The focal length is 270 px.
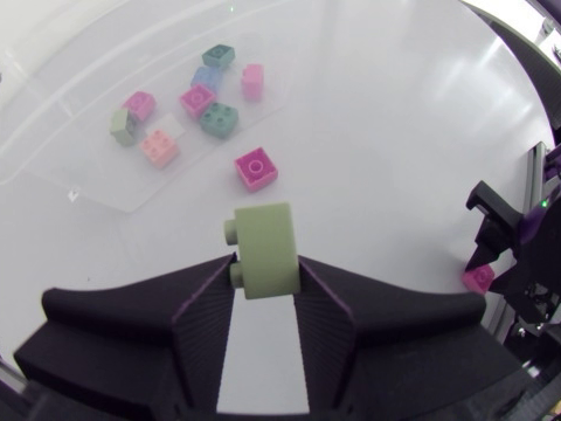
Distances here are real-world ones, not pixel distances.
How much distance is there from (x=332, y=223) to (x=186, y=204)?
0.485ft

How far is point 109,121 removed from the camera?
13.3 centimetres

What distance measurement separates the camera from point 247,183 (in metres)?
0.25

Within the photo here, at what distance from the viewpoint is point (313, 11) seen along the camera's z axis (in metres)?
0.37

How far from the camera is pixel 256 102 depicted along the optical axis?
25.4cm

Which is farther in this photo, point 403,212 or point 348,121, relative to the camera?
point 348,121

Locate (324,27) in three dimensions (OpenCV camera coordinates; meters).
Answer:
(0.077, -0.296, 0.354)

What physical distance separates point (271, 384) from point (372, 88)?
366 mm

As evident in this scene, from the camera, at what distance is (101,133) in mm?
137

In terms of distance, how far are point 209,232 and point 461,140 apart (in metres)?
0.35

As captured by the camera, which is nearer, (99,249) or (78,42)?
(99,249)

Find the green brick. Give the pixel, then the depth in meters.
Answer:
[264,250], 0.091 meters

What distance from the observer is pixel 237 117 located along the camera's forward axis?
0.26 m

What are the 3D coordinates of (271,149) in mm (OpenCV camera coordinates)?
(-9, -66, 281)

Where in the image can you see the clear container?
(42,140)

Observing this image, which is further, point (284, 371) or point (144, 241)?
point (144, 241)

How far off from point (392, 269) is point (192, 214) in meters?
0.21

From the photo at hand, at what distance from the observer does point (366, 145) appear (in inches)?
11.29

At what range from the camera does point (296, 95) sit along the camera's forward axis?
30.4 cm
